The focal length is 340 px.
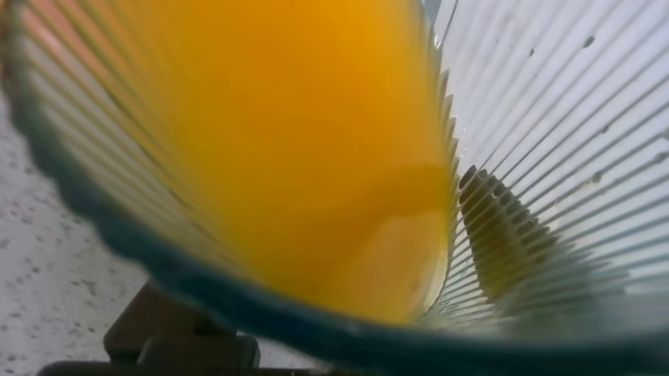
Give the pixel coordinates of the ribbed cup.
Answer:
(566, 136)

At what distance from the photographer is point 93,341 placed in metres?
0.153

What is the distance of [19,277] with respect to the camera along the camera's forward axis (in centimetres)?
12.9

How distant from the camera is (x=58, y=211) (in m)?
0.133

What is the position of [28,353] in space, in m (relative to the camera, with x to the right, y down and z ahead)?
(-0.123, 0.065, 0.136)

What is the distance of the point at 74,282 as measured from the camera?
0.143 meters

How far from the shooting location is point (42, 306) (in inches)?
5.36

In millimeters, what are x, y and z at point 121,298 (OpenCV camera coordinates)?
(-100, 50, 159)

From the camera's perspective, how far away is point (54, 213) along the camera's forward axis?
13.3 centimetres

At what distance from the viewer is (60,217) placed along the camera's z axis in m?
0.135

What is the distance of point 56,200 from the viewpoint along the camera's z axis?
0.427 feet
